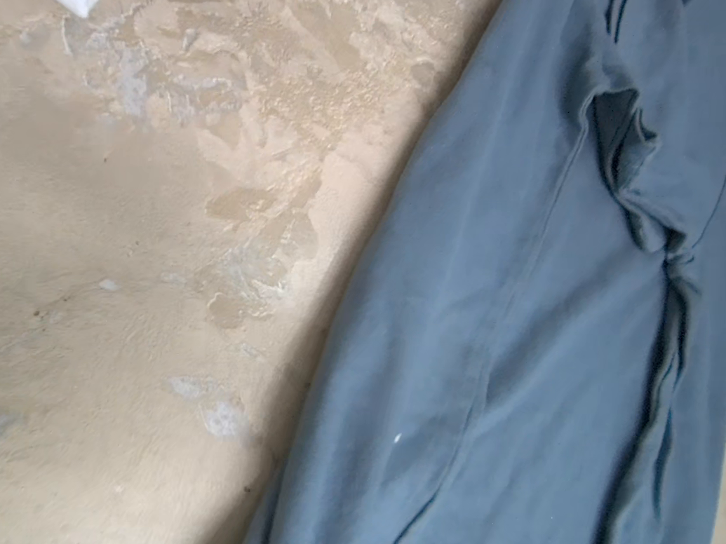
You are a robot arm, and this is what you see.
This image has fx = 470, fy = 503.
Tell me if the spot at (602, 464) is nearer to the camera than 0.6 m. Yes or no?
yes

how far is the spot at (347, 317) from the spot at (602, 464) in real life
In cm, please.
18.4 cm

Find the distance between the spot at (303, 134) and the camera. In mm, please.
200 mm

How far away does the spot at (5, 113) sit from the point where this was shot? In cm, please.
12.8 cm

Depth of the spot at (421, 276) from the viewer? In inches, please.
8.9 in

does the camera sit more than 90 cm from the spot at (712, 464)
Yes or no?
no

